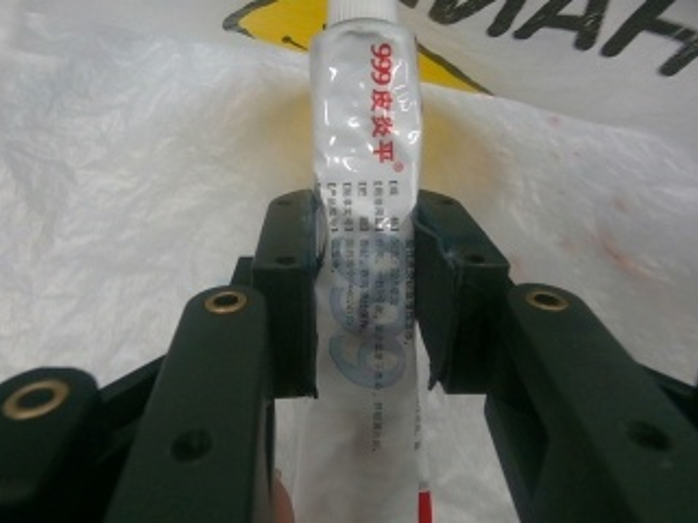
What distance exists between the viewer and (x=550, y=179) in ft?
0.691

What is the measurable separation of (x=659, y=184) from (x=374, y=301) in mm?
184

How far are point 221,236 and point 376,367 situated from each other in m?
0.104

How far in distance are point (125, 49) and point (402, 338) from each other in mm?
227

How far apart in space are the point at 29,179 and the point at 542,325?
0.646 ft

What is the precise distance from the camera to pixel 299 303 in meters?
0.080

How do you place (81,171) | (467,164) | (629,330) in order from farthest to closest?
1. (467,164)
2. (81,171)
3. (629,330)

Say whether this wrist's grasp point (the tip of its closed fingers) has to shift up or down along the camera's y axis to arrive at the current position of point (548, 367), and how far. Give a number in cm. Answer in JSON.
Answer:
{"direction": "down", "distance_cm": 1.8}

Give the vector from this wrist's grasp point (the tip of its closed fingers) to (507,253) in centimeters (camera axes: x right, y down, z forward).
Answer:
(5.9, 0.2, 7.6)

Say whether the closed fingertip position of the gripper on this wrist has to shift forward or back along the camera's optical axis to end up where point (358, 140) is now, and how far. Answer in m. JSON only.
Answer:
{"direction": "back", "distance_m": 0.022}

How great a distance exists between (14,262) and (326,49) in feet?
0.471

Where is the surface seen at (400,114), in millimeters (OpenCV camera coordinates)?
(9, -26, 85)

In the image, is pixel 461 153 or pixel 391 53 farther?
pixel 461 153

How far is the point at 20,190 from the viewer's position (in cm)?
18.0

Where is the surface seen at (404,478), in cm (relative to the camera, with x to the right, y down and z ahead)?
(1.1, 4.2, 9.2)

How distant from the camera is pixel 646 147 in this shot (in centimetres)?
22.8

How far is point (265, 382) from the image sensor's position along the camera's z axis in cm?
6.3

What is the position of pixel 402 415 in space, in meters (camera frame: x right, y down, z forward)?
(0.010, 0.030, 0.093)

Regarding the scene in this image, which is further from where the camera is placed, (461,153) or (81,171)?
(461,153)

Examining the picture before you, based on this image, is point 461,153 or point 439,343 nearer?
point 439,343

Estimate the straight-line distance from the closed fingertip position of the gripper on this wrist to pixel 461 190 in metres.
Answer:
0.108

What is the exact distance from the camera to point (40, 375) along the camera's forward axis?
0.203 feet

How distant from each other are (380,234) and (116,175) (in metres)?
0.144

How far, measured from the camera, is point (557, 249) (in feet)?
0.617

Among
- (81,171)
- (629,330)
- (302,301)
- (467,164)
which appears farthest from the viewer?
(467,164)

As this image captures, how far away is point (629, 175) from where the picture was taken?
0.710ft

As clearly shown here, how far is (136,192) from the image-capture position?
0.609ft
